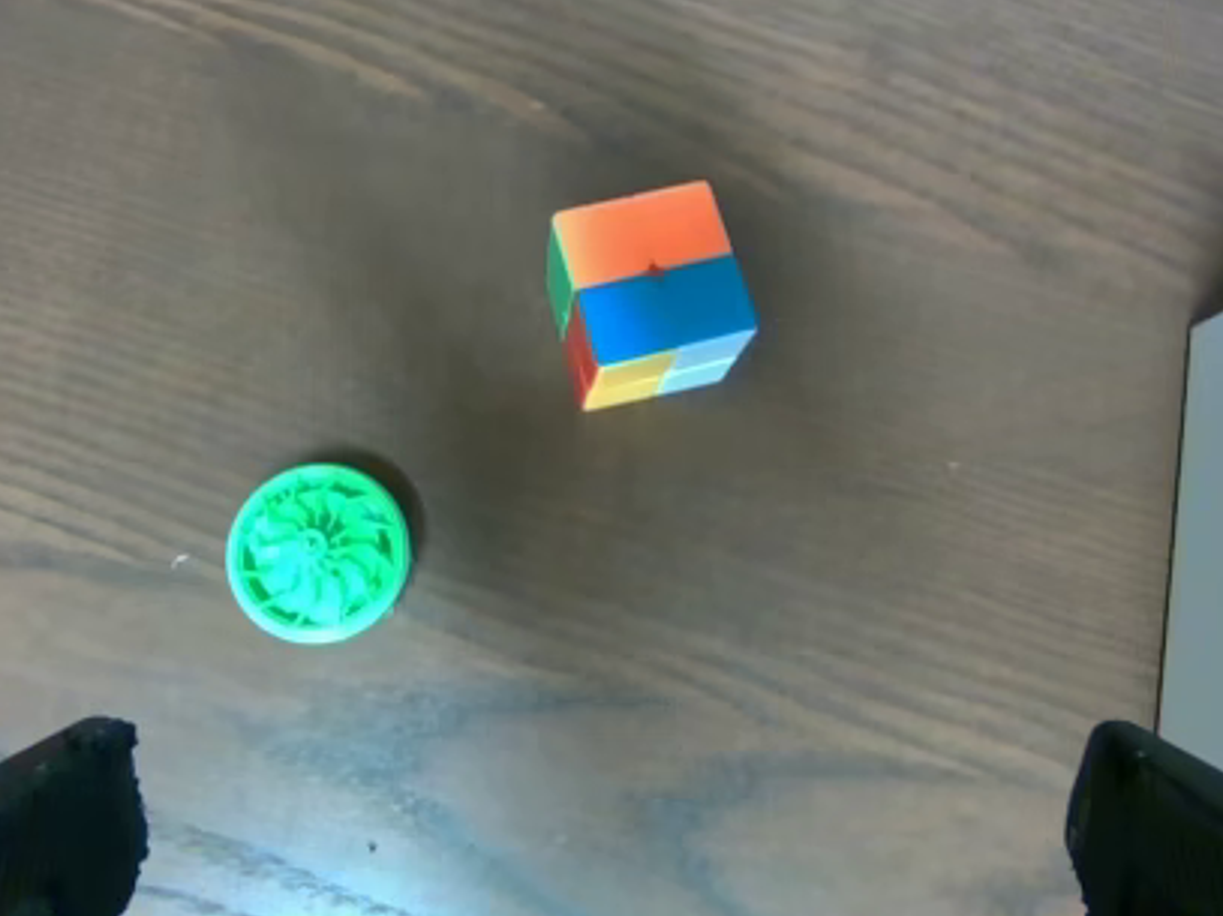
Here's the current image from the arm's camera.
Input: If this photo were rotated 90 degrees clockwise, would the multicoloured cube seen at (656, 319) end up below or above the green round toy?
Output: Below.
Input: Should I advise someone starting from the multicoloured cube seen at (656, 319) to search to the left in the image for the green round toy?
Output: Yes.
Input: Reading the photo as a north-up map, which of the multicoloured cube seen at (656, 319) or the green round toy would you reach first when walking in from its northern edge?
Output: The multicoloured cube.
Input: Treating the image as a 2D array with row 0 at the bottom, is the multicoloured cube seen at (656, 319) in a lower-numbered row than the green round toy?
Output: No.
